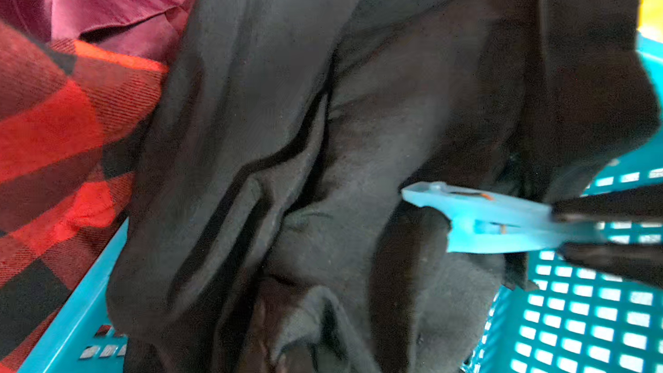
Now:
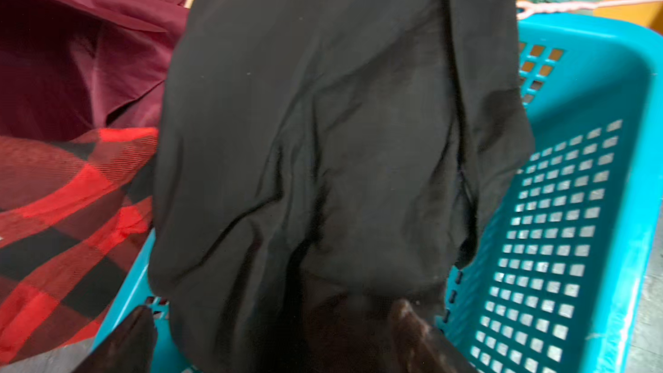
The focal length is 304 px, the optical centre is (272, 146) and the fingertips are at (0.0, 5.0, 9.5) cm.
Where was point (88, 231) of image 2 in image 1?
[24, 217]
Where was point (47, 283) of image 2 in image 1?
out of view
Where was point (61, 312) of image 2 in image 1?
out of view
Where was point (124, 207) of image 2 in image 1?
[90, 182]
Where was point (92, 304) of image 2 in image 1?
[1, 338]
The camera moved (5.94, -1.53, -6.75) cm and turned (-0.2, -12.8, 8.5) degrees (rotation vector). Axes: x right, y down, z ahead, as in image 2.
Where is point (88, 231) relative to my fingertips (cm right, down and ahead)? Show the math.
In image 1: (24, 217)
Lens distortion: small
Without the rotation = (24, 217) rotated by (0.2, 12.8, -8.5) degrees = (132, 233)
Disparity in x = 132 - 88 = 44 px
Pixels from centre = 132 - 272 = -140 px
Depth = (focal length × move right - pixels from centre × move ahead) / disparity = (304 × 5.94 - (-140) × (-6.75)) / 44 = (1805.76 - 945) / 44 = 860.76 / 44 = 19.6 cm
Right of the camera ≈ -11.8 cm
Down from the camera ≈ 5.2 cm
From the fingertips = (right, down, depth) - fingertips = (-11.8, 5.2, 19.6) - (0.0, 5.0, 9.5) = (-11.8, 0.2, 10.1) cm
Between the fingers? no
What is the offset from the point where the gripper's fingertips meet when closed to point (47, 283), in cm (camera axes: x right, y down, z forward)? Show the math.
In image 1: out of view, so can't triangulate
Estimated depth ≈ 20.2 cm
Right of the camera ≈ -15.0 cm
Down from the camera ≈ 8.6 cm
From the fingertips = (right, down, depth) - fingertips = (-15.0, 8.6, 20.2) - (0.0, 5.0, 9.5) = (-15.0, 3.6, 10.7) cm
Between the fingers? no
